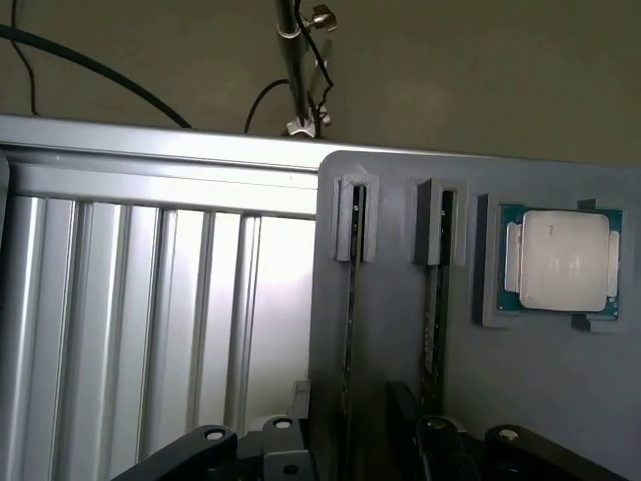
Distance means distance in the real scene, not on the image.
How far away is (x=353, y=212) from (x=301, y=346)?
6.9cm

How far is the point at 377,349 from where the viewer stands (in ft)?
0.583

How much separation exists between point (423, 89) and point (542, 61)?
0.334 meters

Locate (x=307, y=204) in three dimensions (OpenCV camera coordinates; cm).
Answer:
(-0.6, -1.9, 18.7)

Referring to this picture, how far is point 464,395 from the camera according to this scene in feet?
0.585

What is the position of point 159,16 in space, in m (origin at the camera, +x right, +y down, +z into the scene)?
(-0.427, -0.610, 1.041)

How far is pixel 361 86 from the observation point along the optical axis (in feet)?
3.404

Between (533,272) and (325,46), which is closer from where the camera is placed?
(533,272)

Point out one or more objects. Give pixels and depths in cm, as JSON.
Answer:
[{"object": "square silver-lidded processor chip", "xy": [561, 259], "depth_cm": 16.6}, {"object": "ribbed aluminium counter", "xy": [130, 321], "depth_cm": 18.5}, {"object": "grey holder tray", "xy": [561, 392], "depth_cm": 17.9}]

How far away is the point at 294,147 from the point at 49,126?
11.7cm

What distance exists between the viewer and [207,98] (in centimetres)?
103.7

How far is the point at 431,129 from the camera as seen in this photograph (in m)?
1.040

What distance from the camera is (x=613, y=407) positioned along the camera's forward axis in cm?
17.9

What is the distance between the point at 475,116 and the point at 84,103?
103.8cm

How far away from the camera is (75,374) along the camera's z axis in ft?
0.602

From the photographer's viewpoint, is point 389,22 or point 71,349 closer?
point 71,349

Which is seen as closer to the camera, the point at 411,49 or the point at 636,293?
the point at 636,293

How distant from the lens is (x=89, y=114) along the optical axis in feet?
3.394
